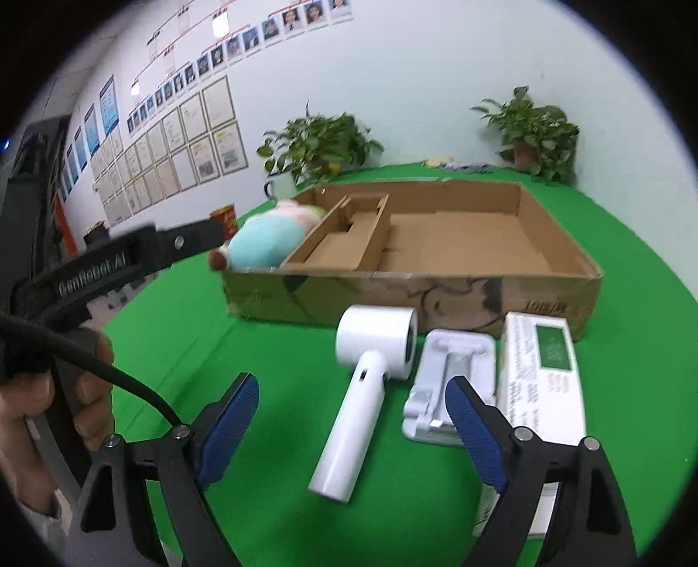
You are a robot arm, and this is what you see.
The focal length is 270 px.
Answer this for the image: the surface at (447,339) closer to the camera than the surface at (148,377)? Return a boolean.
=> true
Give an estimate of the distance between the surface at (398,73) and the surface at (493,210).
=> 945 mm
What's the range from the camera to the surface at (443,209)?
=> 490 mm
